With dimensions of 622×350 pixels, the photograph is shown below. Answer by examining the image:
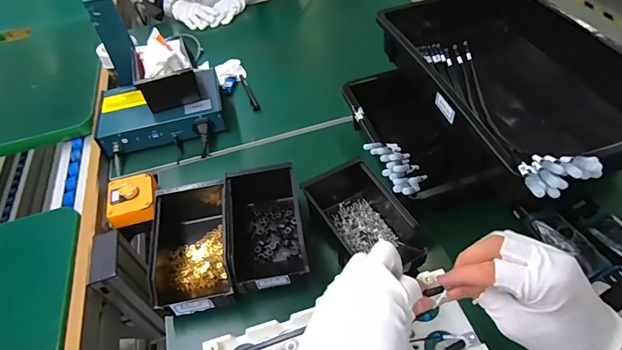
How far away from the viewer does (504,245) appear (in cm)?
30.8

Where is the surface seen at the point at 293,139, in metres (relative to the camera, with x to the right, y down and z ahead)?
(-0.031, -0.064, 0.703)

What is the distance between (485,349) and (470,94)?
0.43m

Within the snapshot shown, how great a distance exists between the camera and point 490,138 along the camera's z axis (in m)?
0.48

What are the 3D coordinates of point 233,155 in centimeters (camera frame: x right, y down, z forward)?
(-14.3, -3.5, 71.5)

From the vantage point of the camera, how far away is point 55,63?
170.2cm

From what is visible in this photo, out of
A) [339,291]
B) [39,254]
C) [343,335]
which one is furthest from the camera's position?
[39,254]

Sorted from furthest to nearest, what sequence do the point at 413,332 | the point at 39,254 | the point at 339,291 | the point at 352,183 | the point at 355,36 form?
the point at 355,36
the point at 39,254
the point at 352,183
the point at 413,332
the point at 339,291

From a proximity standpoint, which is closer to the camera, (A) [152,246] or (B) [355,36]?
(A) [152,246]

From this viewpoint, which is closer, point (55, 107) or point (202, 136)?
point (202, 136)

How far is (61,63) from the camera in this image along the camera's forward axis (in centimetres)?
170.4

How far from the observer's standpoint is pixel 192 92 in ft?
2.39

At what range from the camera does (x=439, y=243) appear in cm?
57.0

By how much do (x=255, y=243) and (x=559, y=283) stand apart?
0.40 m

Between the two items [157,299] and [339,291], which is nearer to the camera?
[339,291]

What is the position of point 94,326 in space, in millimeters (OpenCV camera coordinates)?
(-285, 200, 512)

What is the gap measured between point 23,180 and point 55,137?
590 mm

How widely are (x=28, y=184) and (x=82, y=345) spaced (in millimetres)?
921

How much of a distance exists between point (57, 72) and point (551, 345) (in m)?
2.02

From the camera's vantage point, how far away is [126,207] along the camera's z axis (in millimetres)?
613

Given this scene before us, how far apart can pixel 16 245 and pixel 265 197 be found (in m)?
0.45

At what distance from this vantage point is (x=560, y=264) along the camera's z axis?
286 mm

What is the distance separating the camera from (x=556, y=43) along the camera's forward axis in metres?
0.69
